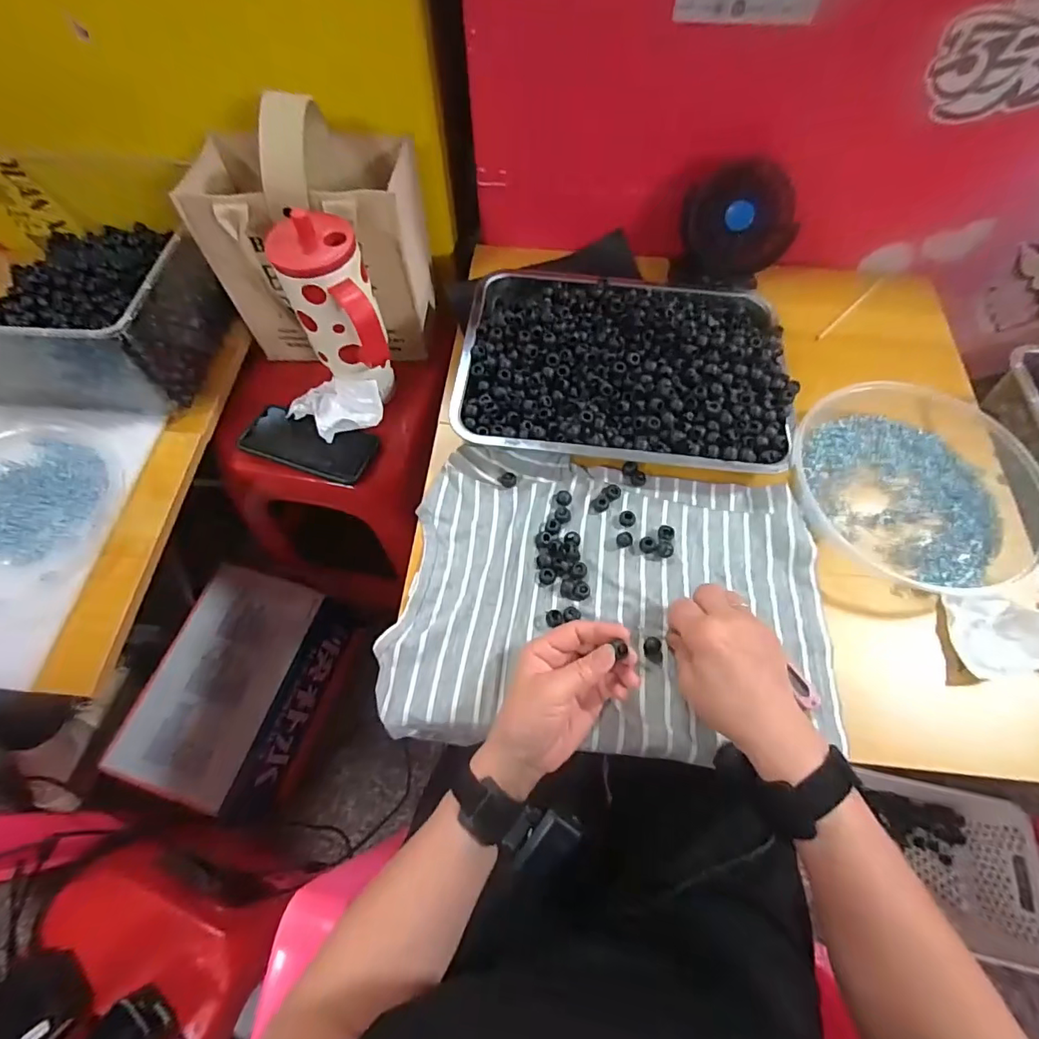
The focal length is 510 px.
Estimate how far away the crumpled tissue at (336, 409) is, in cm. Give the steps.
Endpoints: (288, 416), (377, 384)
Physical span ~ 11.7 cm
Span in pixels = sqrt((377 - 288)**2 + (416 - 384)**2) = 95 px
Distance = focal length * physical span / span in pixels = 510 * 11.7 / 95 = 62.8 cm
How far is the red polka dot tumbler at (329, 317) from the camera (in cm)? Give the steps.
Endpoints: (307, 209), (382, 401)
Physical span ~ 22.4 cm
Span in pixels = sqrt((382 - 307)**2 + (401 - 209)**2) = 206 px
Distance = focal length * physical span / span in pixels = 510 * 22.4 / 206 = 55.5 cm
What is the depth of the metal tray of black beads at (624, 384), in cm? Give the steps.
Endpoints: (461, 356), (798, 389)
Physical span ~ 36.6 cm
Span in pixels = sqrt((798 - 461)**2 + (389 - 356)**2) = 339 px
Distance = focal length * physical span / span in pixels = 510 * 36.6 / 339 = 55.1 cm
